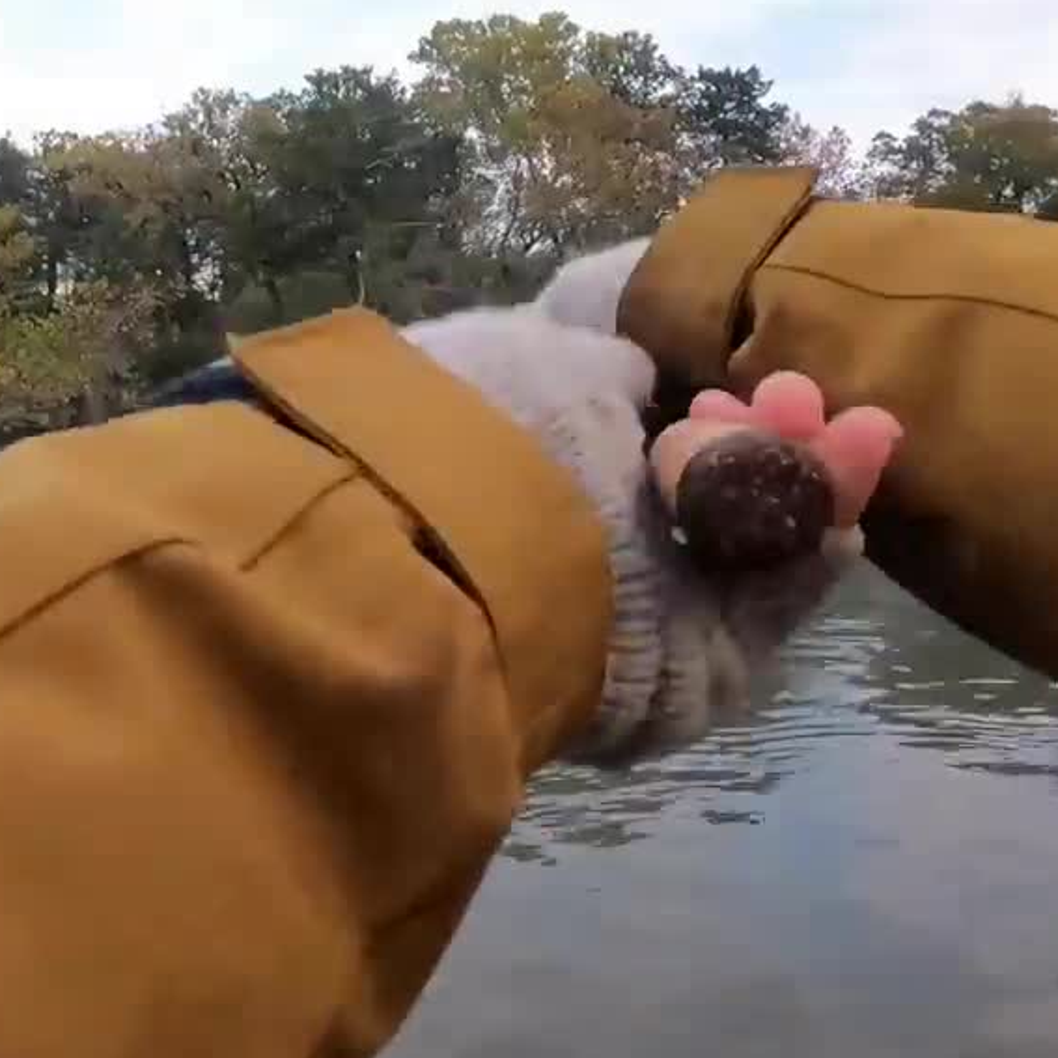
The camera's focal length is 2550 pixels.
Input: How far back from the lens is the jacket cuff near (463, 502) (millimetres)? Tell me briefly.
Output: About 696mm from the camera.
